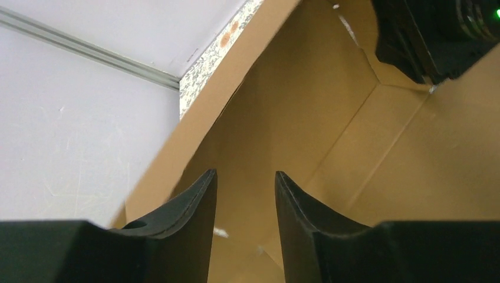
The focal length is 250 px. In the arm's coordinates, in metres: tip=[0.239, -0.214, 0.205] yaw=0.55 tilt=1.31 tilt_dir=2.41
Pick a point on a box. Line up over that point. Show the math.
Box: pixel (306, 110)
Going straight down, the gripper lands at: (381, 198)
Offset right in the image ≈ -0.033 m
Offset up in the image ≈ 0.091 m
Image right, in the arm's axes = (cos(yaw), sin(yaw)) = (cos(0.55), sin(0.55)) = (0.853, 0.523)
Image up, in the arm's axes = (-sin(yaw), cos(yaw)) = (-0.523, 0.853)
Move = offset right · image right + offset up · image up = -0.033 · (0.853, 0.523) + 0.091 · (-0.523, 0.853) = (-0.076, 0.060) m
Target = tip + move = (0.239, -0.214) + (-0.076, 0.060) = (0.163, -0.154) m
Distance to move = √((-0.076)² + 0.060²) = 0.097 m
Lined up already (within 0.02 m)? 0.097 ≥ 0.02, so no
